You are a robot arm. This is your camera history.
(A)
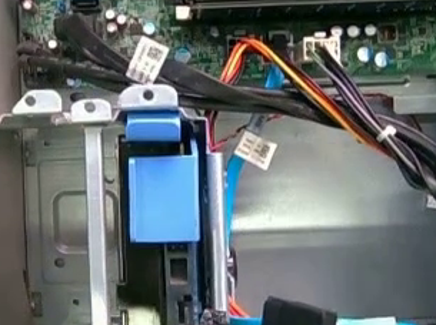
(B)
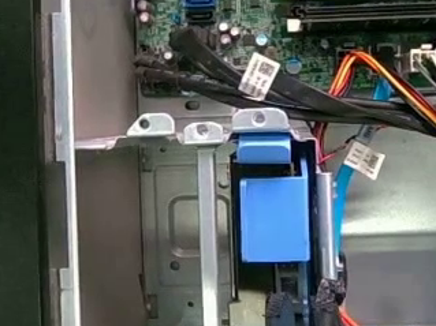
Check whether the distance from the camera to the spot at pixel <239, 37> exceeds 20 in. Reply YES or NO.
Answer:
NO
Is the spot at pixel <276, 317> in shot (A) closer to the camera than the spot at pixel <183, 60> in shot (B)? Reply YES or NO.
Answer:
YES
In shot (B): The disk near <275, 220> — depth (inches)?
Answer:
6.7 in
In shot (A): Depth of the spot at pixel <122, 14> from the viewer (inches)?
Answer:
11.7 in
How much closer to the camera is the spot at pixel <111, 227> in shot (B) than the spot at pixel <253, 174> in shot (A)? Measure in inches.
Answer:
2.3 in
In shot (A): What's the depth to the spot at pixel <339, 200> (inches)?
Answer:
13.3 in
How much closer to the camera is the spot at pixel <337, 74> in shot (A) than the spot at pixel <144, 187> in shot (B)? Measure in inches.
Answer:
2.4 in
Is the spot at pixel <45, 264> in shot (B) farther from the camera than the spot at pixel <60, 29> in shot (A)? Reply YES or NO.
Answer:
NO
